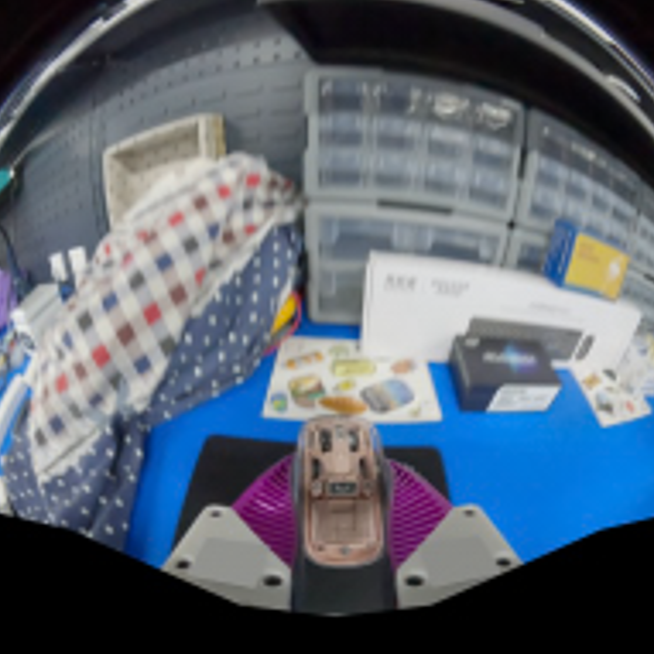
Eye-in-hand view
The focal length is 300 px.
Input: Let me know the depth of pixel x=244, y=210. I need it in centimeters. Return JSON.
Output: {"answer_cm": 40.1}
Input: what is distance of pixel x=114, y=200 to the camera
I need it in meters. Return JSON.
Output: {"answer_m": 0.450}
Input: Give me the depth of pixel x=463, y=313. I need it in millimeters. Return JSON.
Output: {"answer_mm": 362}
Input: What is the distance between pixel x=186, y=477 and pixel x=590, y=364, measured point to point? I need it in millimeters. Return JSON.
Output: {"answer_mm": 647}
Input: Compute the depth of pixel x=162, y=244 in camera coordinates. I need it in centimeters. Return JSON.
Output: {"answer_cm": 28.2}
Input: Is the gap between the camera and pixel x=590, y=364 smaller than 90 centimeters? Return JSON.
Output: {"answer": true}
